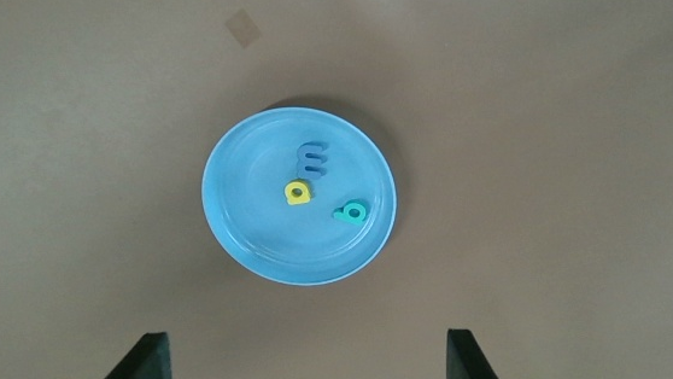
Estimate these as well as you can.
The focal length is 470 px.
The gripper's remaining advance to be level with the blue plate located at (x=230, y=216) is 333 mm.
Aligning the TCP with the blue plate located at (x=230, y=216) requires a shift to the left.
